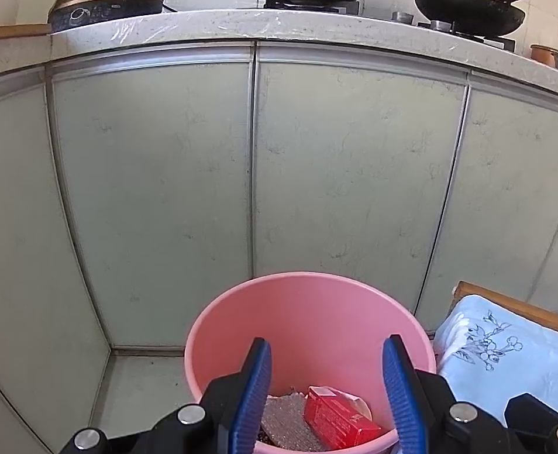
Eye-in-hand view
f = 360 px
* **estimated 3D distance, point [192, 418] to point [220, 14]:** 57.0cm.
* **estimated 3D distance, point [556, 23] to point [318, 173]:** 129.5cm.
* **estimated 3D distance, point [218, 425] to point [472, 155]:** 72.7cm.
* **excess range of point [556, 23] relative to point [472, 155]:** 30.9cm.
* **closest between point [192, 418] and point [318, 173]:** Point [192, 418].
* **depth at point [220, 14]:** 49.5cm.
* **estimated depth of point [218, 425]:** 7.8cm.
